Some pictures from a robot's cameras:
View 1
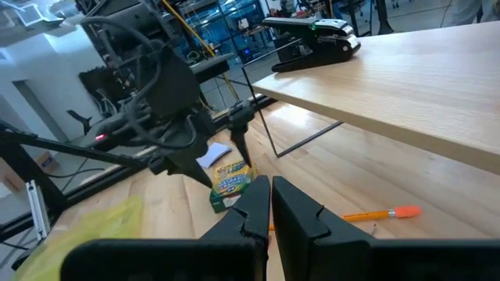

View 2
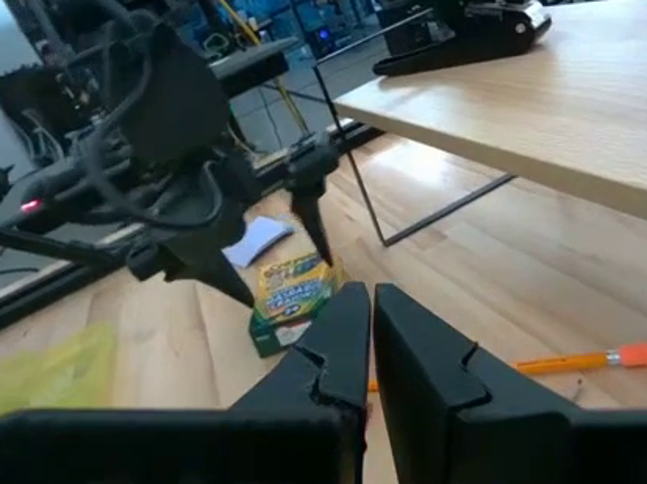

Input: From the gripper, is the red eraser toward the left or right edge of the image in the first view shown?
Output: right
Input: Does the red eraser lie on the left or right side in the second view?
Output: right
